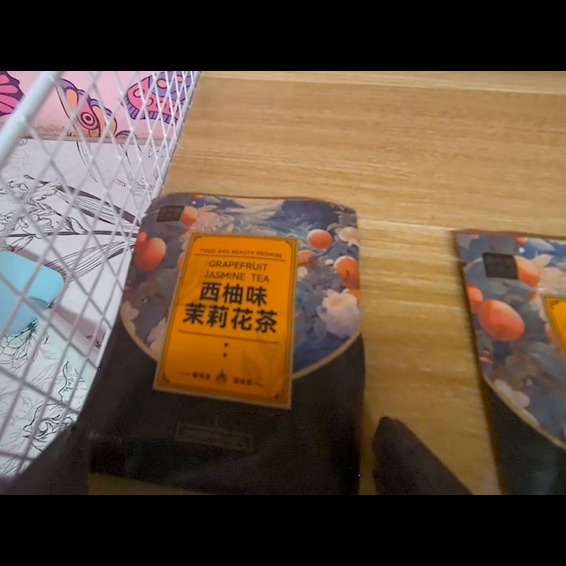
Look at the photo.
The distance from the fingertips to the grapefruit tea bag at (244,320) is 0.033 m.
